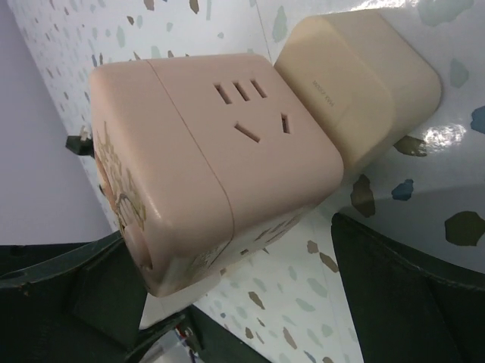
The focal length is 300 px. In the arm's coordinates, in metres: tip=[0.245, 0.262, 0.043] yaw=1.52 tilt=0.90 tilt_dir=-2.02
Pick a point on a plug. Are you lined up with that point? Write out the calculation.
Plug: at (214, 159)
Where the gripper would land if lowered vertically: (293, 195)
Offset right in the image ≈ 0.035 m, ignoring height (the point only appears left of the landing spot because of the viewpoint)
Offset up in the image ≈ 0.062 m
Image right, in the arm's axes = (cos(yaw), sin(yaw)) = (cos(1.52), sin(1.52)) = (0.051, 0.999)
Image up, in the arm's axes = (-sin(yaw), cos(yaw)) = (-0.999, 0.051)
Move = offset right × image right + offset up × image up = 0.035 × (0.051, 0.999) + 0.062 × (-0.999, 0.051) = (-0.060, 0.038) m
Goal = tip + move = (0.245, 0.262) + (-0.060, 0.038) = (0.185, 0.300) m
Distance to move = √((-0.060)² + 0.038²) = 0.071 m
Lined up (within 0.02 m)? 0.071 ≥ 0.02, so no
